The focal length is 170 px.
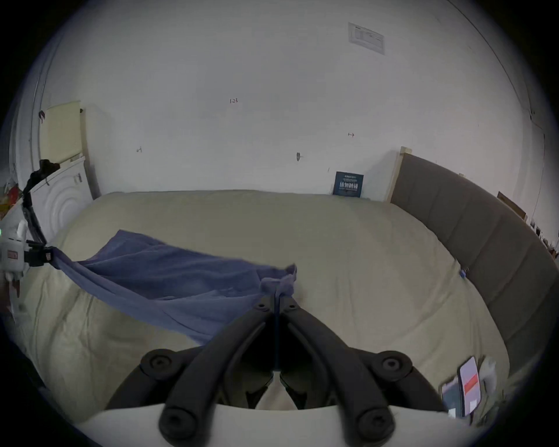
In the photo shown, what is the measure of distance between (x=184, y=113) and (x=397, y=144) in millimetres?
1198

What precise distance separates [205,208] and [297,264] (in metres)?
0.485

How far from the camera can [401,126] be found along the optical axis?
67.7 cm

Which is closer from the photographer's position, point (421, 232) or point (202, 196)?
point (421, 232)

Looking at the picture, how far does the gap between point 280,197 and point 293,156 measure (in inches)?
8.93

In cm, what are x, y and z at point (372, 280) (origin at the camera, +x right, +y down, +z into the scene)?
(23.3, 14.1, 36.0)

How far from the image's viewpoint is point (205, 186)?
0.879 meters

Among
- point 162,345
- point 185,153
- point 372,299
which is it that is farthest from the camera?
point 185,153

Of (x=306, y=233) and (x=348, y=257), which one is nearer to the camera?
(x=348, y=257)

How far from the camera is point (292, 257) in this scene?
433 mm

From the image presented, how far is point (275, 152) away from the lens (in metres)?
0.797

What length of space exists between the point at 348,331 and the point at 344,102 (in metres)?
0.931

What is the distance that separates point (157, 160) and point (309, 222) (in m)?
0.941

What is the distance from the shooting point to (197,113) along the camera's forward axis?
2.162 feet

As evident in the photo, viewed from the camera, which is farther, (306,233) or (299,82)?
(299,82)

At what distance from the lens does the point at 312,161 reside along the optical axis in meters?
0.824

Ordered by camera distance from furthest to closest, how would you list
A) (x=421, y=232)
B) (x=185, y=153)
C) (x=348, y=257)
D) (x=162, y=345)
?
(x=185, y=153), (x=421, y=232), (x=348, y=257), (x=162, y=345)

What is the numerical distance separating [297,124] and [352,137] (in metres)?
0.303

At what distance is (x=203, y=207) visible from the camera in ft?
2.250

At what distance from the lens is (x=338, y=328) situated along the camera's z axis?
0.869ft

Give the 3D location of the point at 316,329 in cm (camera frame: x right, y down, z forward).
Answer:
(1.8, 5.0, 6.7)

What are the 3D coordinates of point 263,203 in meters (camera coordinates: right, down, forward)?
(-0.072, -0.089, 0.730)

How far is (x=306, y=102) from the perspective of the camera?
25.99 inches
